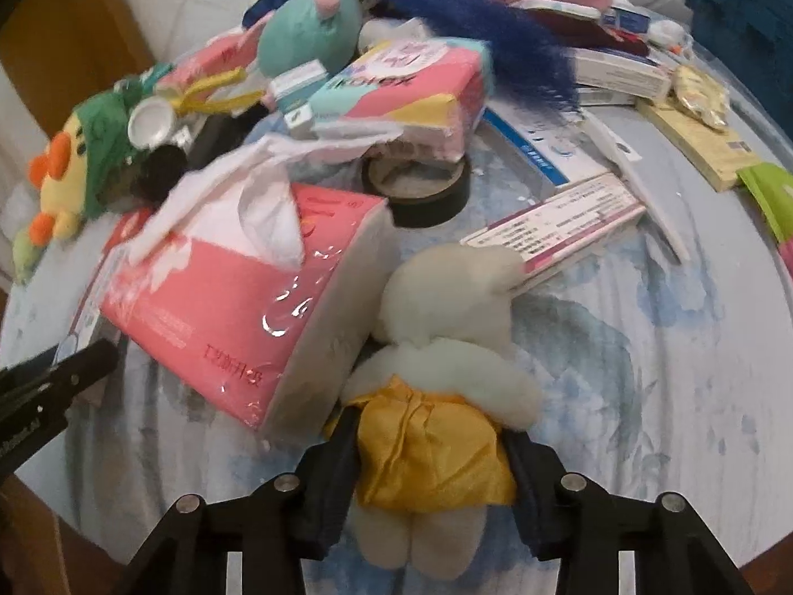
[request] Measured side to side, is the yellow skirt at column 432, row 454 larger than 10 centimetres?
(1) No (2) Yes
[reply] (1)
